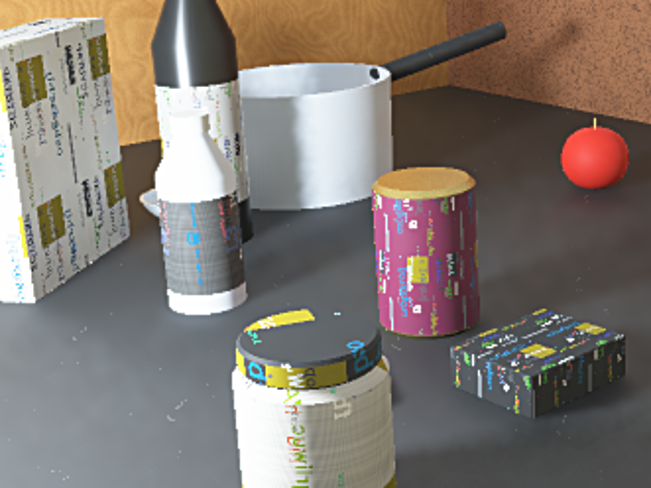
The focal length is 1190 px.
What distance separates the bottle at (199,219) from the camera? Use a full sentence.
The camera sees the bottle at (199,219) at a depth of 35.6 inches.

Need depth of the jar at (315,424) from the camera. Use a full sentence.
The estimated depth of the jar at (315,424) from the camera is 23.0 inches.

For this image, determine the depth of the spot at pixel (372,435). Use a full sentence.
Looking through the camera, the spot at pixel (372,435) is about 23.6 inches away.

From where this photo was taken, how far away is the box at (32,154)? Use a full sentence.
In this image, the depth of the box at (32,154) is roughly 38.1 inches.

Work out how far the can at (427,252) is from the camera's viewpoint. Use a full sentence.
Looking through the camera, the can at (427,252) is about 32.4 inches away.

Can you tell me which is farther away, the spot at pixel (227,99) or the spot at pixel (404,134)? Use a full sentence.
Comparing the spot at pixel (404,134) and the spot at pixel (227,99), the more distant object is the spot at pixel (404,134).

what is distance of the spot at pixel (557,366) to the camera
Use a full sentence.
In this image, the depth of the spot at pixel (557,366) is roughly 28.4 inches.

